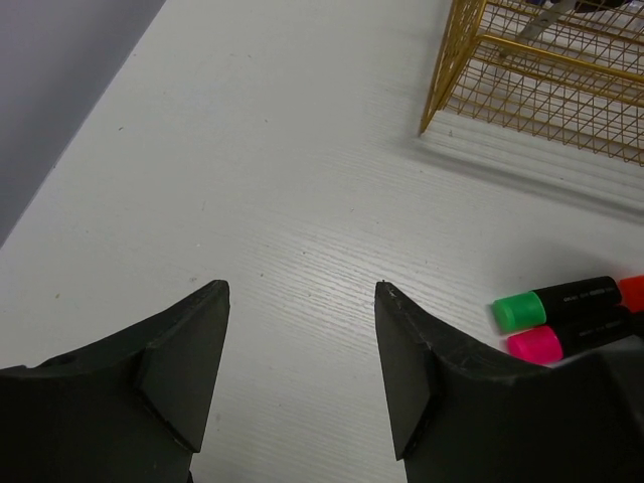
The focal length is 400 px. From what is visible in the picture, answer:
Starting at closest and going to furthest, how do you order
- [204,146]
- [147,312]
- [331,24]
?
[147,312] → [204,146] → [331,24]

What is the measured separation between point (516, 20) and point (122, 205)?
444 mm

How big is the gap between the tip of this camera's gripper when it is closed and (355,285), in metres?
0.173

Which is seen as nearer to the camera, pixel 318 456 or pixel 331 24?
pixel 318 456

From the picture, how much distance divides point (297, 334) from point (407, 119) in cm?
22.5

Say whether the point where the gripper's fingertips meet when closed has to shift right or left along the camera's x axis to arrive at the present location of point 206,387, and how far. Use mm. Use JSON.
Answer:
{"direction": "left", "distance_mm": 28}

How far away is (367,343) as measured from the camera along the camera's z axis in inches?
11.91

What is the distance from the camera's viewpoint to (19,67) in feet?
1.051

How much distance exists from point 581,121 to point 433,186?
17.3 cm

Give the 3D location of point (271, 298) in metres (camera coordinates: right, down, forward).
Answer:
(-0.034, 0.042, 0.311)

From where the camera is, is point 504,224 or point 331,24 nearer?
point 504,224

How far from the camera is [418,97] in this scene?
0.384 metres

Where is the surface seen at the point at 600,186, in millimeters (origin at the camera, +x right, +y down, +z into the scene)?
(264, -54, 360)

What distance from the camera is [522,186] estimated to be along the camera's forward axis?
35.6 cm

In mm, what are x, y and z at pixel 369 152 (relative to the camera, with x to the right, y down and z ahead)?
(50, -85, 360)

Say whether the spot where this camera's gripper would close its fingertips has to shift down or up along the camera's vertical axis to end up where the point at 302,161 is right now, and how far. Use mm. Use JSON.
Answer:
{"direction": "up", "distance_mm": 92}

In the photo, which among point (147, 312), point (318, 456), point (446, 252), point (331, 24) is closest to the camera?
point (318, 456)

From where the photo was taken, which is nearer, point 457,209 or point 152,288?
point 152,288

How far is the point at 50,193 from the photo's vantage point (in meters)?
0.332

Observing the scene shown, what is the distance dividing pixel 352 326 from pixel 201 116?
0.767 ft

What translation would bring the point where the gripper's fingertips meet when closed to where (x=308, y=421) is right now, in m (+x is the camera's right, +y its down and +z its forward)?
(0.001, 0.109, 0.133)

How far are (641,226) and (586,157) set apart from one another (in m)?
0.078

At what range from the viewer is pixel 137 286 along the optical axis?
309 mm

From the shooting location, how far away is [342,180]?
0.349 meters

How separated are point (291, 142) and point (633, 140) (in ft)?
1.069

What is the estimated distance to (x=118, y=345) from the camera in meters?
0.085

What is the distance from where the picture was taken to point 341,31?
0.407m
